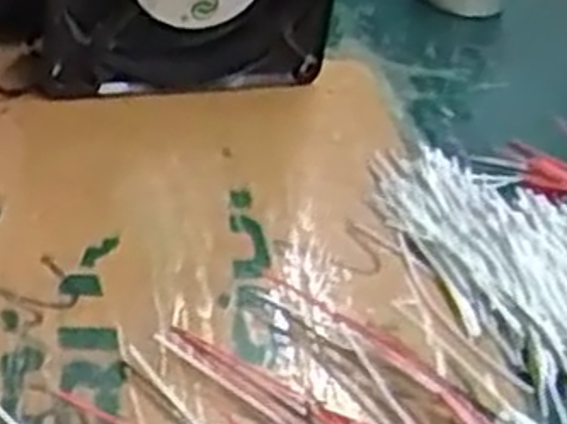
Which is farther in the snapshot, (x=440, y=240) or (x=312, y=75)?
(x=312, y=75)

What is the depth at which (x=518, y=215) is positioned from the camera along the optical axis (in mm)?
428

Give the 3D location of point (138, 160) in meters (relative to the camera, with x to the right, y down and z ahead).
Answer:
(-0.054, -0.019, 0.444)

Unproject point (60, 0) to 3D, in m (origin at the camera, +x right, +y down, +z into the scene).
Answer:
(-0.088, -0.084, 0.469)

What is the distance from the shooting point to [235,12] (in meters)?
0.47

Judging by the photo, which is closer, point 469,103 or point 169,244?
point 169,244

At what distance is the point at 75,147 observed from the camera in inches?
17.46

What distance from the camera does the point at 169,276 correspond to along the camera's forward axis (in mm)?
393

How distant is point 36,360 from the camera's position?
34.9cm

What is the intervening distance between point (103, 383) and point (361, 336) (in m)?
0.08

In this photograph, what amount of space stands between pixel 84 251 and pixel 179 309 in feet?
0.13

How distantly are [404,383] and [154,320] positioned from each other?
7.8 cm

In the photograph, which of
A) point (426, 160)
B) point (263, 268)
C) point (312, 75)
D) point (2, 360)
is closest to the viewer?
point (2, 360)

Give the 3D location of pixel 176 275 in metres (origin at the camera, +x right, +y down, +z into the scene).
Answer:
(-0.035, 0.021, 0.394)

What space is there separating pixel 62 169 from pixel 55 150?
1.2 centimetres

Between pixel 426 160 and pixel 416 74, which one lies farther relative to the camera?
pixel 416 74

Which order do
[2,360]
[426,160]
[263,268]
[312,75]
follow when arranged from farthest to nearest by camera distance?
[312,75]
[426,160]
[263,268]
[2,360]

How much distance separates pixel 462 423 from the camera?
13.96 inches

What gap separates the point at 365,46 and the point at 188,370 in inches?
9.40

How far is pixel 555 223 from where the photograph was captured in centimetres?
43.0

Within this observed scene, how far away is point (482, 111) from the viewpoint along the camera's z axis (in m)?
0.52

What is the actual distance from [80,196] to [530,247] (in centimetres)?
15.6

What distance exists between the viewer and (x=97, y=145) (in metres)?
0.45
